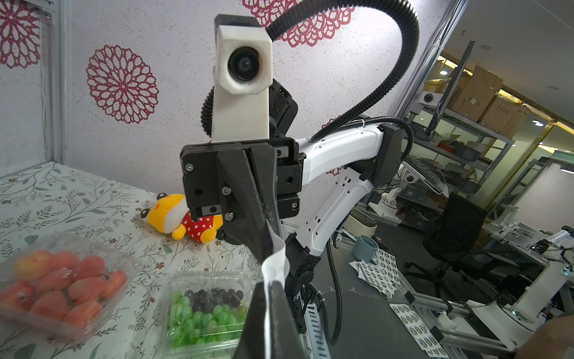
**In terms of distance to the camera, which is greater: the spot at pixel <248, 120> or the spot at pixel <105, 50>? Reply in plain English.**
The spot at pixel <105, 50>, by depth.

**From this vantage point, how far off is the spot at pixel <72, 172>? Reply in plain English.**
61.6 cm, roughly.

**Range to the spot at pixel <36, 218>? Reply in plain English.**
Around 44.9 cm.

